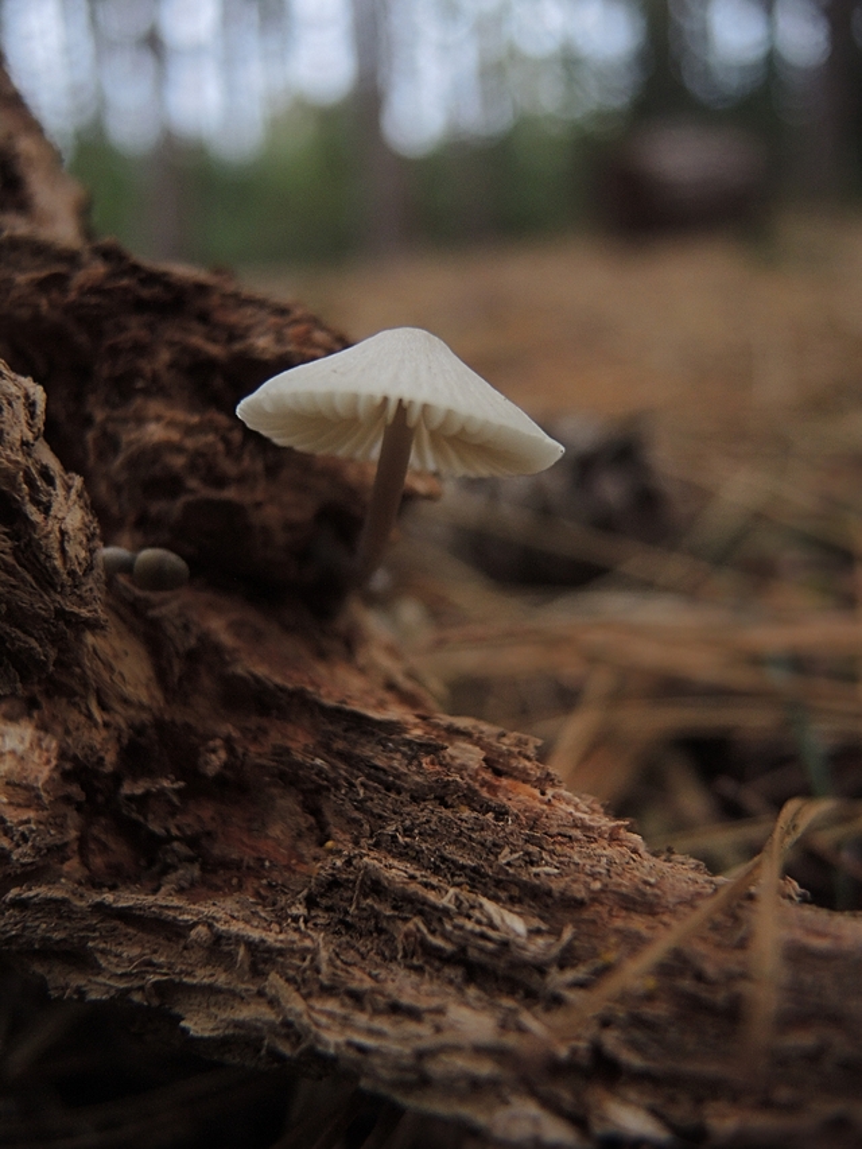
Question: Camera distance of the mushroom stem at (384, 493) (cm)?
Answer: Around 8.2cm

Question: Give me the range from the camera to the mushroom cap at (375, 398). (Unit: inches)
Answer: Around 3.0in

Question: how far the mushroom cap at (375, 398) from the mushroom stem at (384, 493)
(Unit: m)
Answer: Around 0.009m

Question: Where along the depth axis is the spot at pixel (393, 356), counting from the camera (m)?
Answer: Around 0.073m

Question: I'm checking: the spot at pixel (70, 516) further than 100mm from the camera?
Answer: No

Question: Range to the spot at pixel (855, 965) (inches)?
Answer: Around 2.3in

